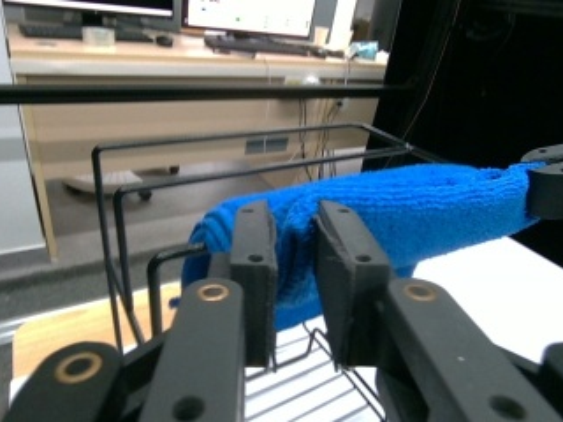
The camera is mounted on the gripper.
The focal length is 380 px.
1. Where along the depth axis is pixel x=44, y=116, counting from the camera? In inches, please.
45.1 inches
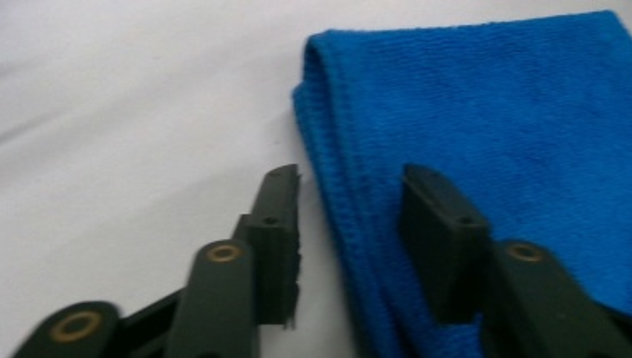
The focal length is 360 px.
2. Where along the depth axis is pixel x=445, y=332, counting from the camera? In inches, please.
3.4 inches
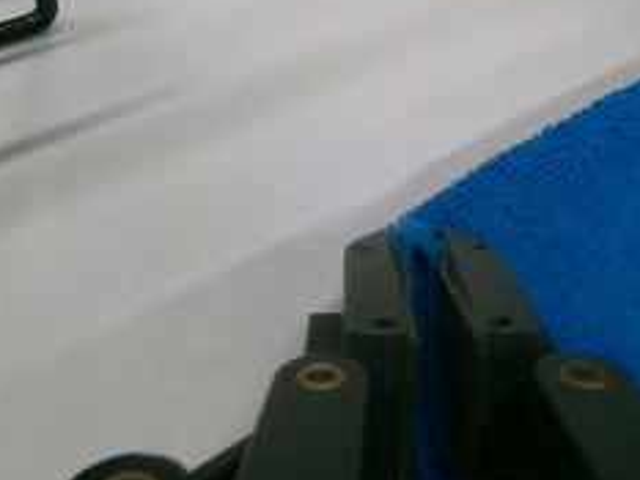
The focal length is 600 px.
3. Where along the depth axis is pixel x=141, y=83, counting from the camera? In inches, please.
5.2 inches
